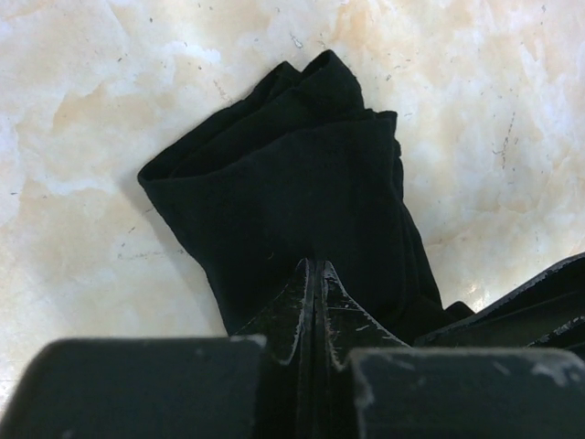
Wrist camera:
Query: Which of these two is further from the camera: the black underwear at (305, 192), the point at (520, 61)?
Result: The point at (520, 61).
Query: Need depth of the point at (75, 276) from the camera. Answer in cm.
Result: 14.2 centimetres.
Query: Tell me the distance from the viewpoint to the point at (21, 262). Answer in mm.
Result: 136 millimetres.
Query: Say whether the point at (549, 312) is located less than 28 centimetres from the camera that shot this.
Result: Yes.
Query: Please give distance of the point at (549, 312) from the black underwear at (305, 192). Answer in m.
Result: 0.104 metres.
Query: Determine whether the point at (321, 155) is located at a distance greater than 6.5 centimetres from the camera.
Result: Yes.
